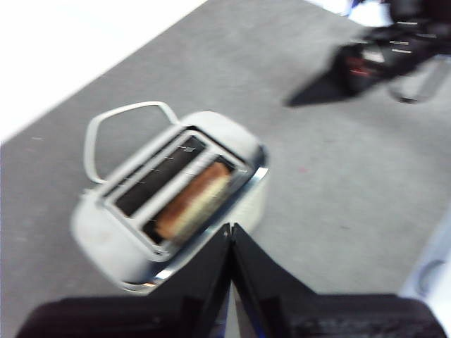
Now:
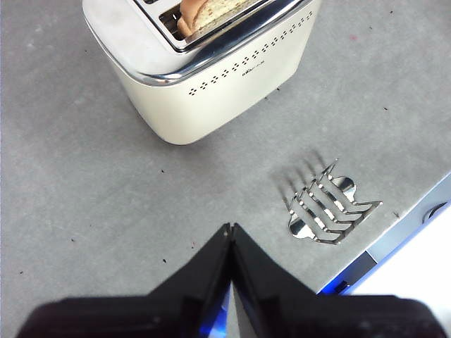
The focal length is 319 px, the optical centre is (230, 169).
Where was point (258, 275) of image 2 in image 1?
on the gripper
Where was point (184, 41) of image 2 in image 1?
[164, 242]
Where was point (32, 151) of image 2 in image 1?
out of view
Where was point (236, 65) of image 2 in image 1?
hidden
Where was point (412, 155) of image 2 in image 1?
[381, 268]
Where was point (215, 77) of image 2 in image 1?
hidden
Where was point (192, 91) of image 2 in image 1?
hidden
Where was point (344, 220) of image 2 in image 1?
out of view
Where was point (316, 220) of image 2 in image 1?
out of view
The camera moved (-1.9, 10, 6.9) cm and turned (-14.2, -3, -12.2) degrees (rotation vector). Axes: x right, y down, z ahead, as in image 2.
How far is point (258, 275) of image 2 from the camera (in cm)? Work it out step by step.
In image 1: it moves with the camera, so can't triangulate
Depth by eye ≈ 8.7 cm
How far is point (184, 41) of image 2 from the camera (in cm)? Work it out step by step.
In image 1: (164, 242)
Lens distortion: small
Corrected for the turn = (164, 242) rotated by (14.2, 3, 12.2) degrees = (177, 149)
Shift in y = 149 − 41 = 108 px
Pixels from centre = 149 − 169 = -20 px
Depth = (focal length × move down − pixels from centre × move ahead) ÷ shift = (319 × 10 − (-20) × 6.9) ÷ 108 = (3190 − (-138)) ÷ 108 = 3328 ÷ 108 = 30.8 cm
